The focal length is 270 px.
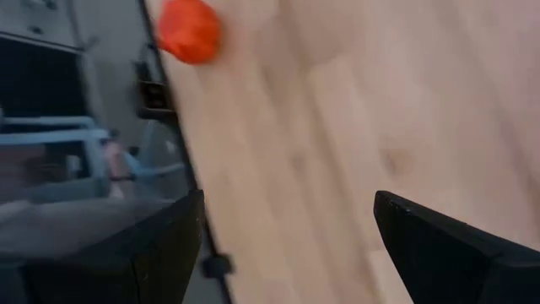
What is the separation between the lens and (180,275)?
0.271 feet

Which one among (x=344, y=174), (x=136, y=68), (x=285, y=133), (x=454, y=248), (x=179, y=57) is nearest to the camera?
(x=454, y=248)

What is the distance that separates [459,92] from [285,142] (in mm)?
164

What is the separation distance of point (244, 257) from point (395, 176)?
0.683 feet

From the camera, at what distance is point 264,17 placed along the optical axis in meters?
0.31

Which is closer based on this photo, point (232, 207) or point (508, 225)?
point (508, 225)

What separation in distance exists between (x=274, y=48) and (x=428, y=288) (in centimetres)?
27.8

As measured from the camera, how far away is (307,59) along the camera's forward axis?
0.28 meters

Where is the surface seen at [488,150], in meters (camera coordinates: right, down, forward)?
(0.171, -0.003, 0.209)

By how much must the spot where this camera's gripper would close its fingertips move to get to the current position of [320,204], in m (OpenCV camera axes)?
(0.045, 0.034, 0.177)

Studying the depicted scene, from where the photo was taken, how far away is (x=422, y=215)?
0.08 metres

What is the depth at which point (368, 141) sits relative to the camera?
0.842 ft

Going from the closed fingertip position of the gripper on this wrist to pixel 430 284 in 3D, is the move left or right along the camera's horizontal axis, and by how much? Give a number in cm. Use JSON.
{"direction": "right", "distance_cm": 3.5}

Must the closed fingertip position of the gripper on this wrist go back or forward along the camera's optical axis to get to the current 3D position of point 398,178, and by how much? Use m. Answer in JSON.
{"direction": "forward", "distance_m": 0.135}

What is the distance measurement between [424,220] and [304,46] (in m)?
0.25

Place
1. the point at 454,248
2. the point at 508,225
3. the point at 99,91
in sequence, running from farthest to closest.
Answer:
the point at 99,91 → the point at 508,225 → the point at 454,248

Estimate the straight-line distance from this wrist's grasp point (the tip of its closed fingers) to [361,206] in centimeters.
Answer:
17.7

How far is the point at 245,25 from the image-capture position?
32.4 cm

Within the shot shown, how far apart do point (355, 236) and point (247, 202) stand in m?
0.13

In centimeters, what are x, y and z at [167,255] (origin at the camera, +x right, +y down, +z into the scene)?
(-2.7, 2.7, 7.3)

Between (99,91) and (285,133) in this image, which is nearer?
(285,133)

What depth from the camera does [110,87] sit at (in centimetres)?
193.8

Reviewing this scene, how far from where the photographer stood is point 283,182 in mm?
309

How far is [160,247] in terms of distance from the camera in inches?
2.73

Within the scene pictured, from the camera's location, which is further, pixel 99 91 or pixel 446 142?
pixel 99 91

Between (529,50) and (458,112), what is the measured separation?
5.8cm

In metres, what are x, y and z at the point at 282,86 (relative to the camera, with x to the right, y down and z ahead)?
(0.016, -0.075, 0.302)
